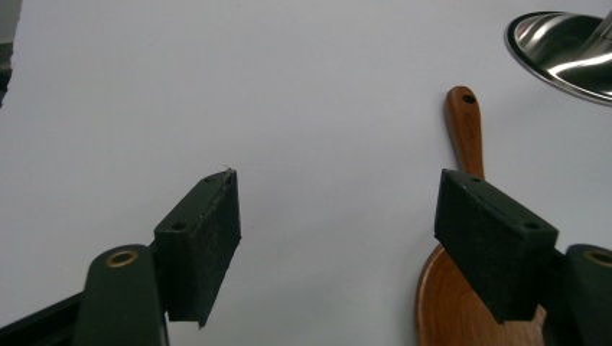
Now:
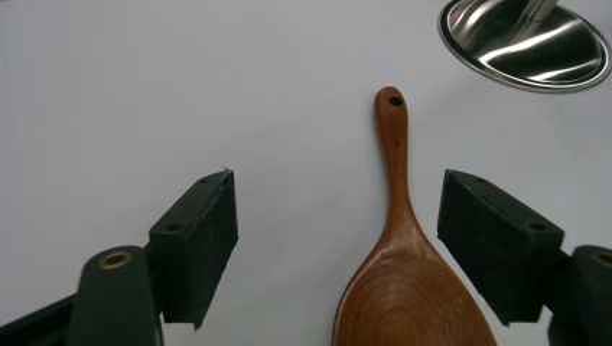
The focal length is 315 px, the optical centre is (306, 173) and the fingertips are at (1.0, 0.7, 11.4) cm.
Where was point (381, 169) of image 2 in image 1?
[454, 159]
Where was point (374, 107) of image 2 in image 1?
[446, 104]
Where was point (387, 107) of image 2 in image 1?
[461, 104]
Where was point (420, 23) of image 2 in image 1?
[487, 30]
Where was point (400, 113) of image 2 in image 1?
[473, 109]
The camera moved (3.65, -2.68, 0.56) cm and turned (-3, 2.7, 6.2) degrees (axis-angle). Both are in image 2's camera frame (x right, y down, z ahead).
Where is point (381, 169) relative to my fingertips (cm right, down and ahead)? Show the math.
Match in image 1: (454, 159)
Lens distortion: small
With the camera's turn undone = (454, 159) rotated by (3, -2.7, -6.2) degrees = (434, 128)
Disparity in x = 434 - 381 = 53 px
Pixels from centre = 434 - 306 = 128 px
Depth = (focal length × move right - pixels from centre × move ahead) / disparity = (315 × 3.65 - 128 × 0.56) / 53 = (1149.75 - 71.68) / 53 = 1078.07 / 53 = 20.3 cm
Right of the camera = (x - centre x) × depth / focal length = (381 - 306) × 20.3 / 315 = 4.8 cm
Down from the camera = (y - centre y) × depth / focal length = (169 - 173) × 20.3 / 315 = -0.3 cm
Offset = (right, down, depth) - fingertips = (4.8, -0.3, 20.3) - (1.0, 0.7, 11.4) = (3.8, -1.0, 8.9) cm
Would the fingertips close on that exact spot? no
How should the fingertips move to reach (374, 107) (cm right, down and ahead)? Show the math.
Match in image 1: (446, 104)
Lens distortion: small
With the camera's turn undone = (446, 104) rotated by (3, -2.7, -6.2) degrees = (421, 74)
Disparity in x = 421 - 374 = 47 px
Pixels from centre = 421 - 306 = 115 px
Depth = (focal length × move right - pixels from centre × move ahead) / disparity = (315 × 3.65 - 115 × 0.56) / 47 = (1149.75 - 64.4) / 47 = 1085.35 / 47 = 23.1 cm
Right of the camera = (x - centre x) × depth / focal length = (374 - 306) × 23.1 / 315 = 5.0 cm
Down from the camera = (y - centre y) × depth / focal length = (107 - 173) × 23.1 / 315 = -4.8 cm
Offset = (right, down, depth) - fingertips = (5.0, -4.8, 23.1) - (1.0, 0.7, 11.4) = (4.0, -5.5, 11.7) cm
Would the fingertips close on that exact spot? no
